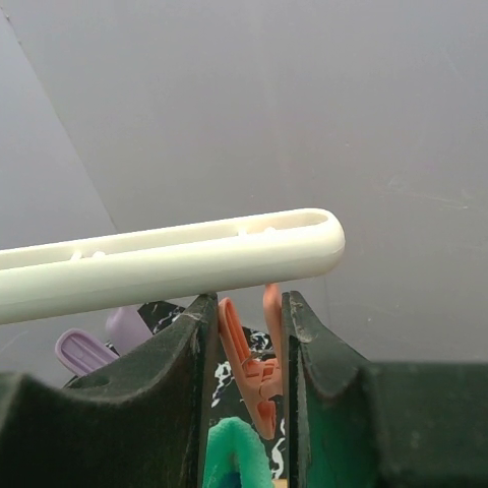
closer object to fingertips the orange clip at (254,373) vs the teal sock: orange clip
